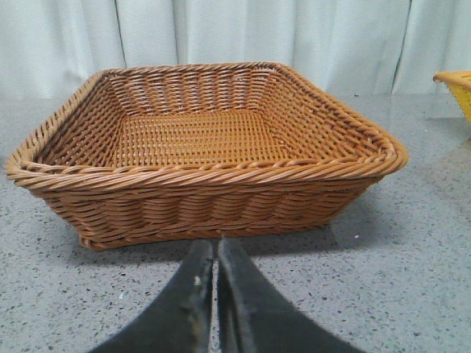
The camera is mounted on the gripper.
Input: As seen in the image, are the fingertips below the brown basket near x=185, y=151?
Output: yes
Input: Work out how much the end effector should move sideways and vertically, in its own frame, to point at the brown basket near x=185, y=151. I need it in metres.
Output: left: 0.024 metres, down: 0.044 metres
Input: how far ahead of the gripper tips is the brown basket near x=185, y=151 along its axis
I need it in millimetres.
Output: 275 millimetres
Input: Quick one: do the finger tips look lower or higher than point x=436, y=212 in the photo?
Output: lower
